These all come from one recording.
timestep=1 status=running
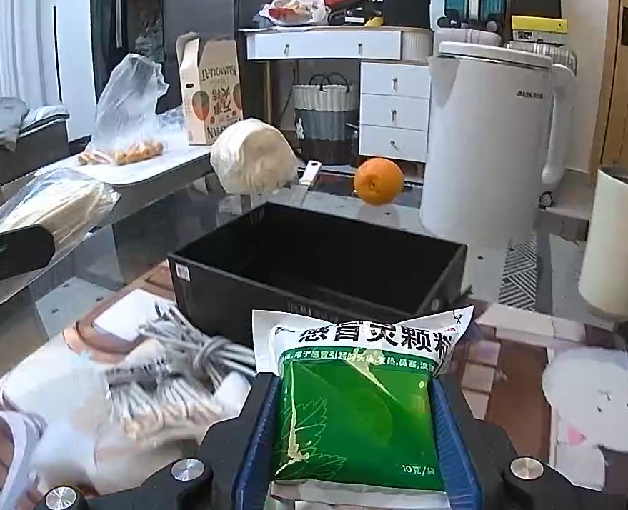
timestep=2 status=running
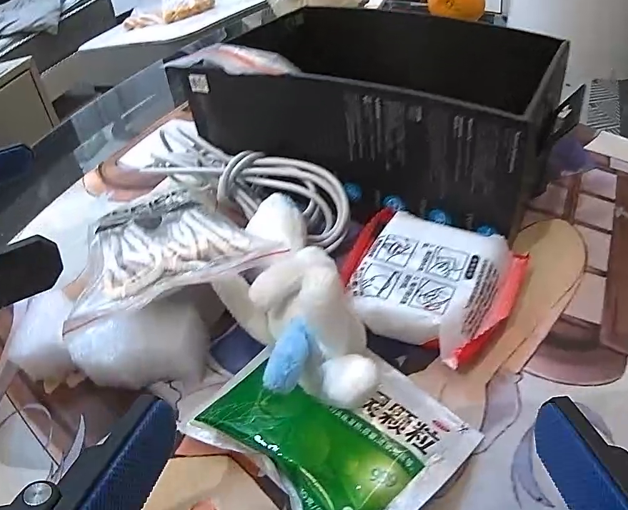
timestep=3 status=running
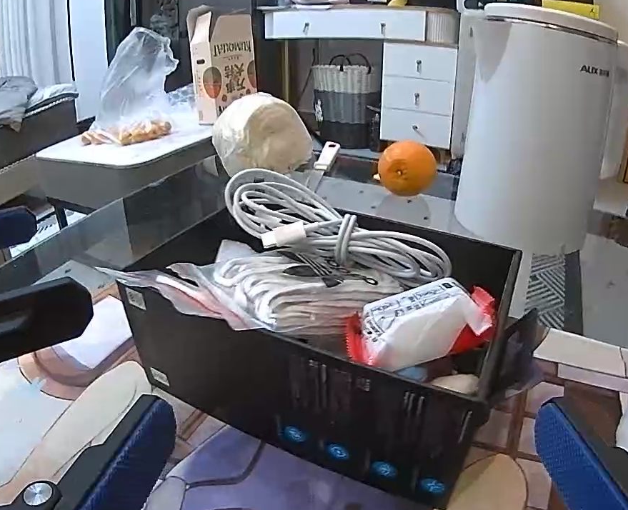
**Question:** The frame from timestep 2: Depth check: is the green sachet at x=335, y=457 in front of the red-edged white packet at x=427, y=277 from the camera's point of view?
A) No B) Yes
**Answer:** B

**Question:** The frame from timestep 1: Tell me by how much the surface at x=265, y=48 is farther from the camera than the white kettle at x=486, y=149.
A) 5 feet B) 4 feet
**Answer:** A

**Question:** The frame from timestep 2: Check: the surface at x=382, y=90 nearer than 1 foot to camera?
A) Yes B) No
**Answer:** A

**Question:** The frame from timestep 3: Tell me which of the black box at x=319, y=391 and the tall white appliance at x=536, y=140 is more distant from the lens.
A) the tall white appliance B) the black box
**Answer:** A

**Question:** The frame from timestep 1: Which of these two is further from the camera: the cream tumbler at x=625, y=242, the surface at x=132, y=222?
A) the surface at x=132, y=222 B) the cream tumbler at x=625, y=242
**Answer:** A

